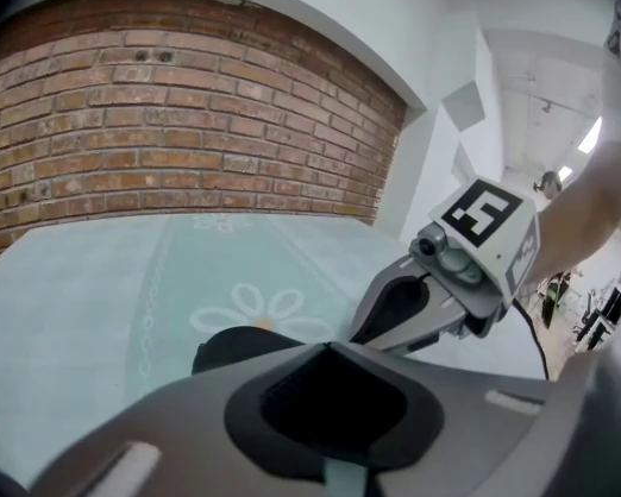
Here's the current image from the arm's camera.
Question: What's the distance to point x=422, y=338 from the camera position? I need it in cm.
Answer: 11.7 cm

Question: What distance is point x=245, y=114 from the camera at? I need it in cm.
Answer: 46.6 cm

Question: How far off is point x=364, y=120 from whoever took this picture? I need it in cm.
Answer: 68.2 cm

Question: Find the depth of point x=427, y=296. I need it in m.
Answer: 0.134 m

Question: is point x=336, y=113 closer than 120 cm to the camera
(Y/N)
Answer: Y

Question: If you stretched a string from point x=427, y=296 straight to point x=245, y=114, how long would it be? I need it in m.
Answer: 0.635 m

